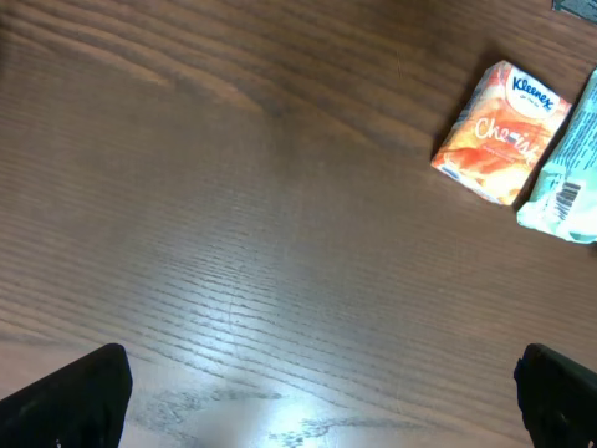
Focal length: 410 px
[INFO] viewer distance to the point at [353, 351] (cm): 27.9
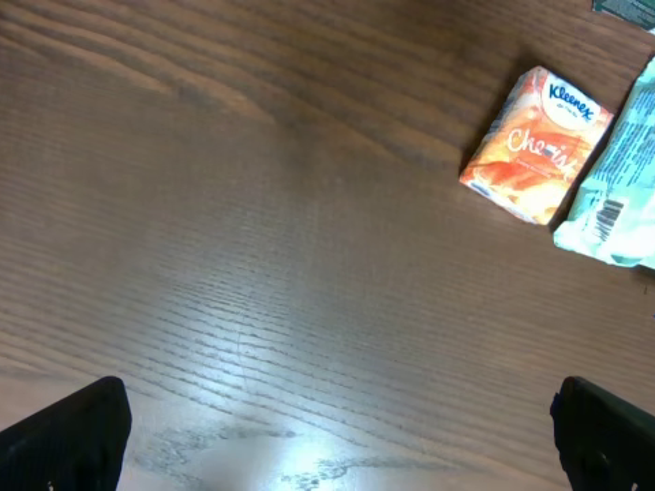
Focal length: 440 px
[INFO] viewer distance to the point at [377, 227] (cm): 27.1
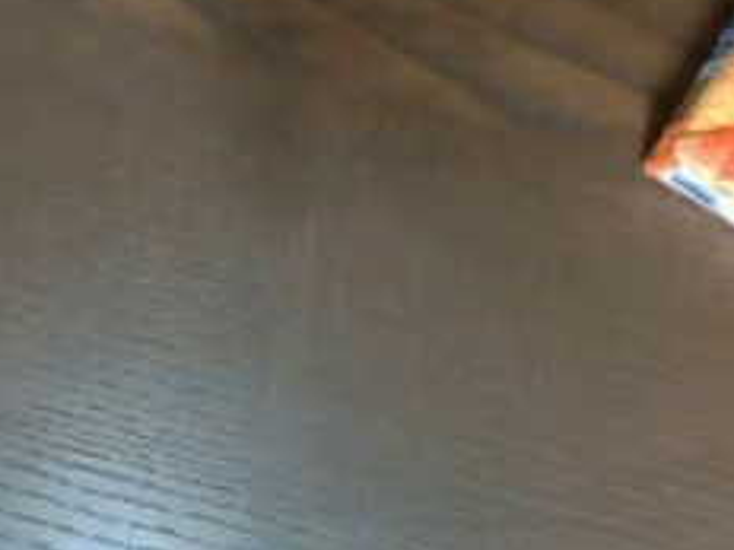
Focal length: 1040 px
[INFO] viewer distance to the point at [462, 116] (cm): 26.9
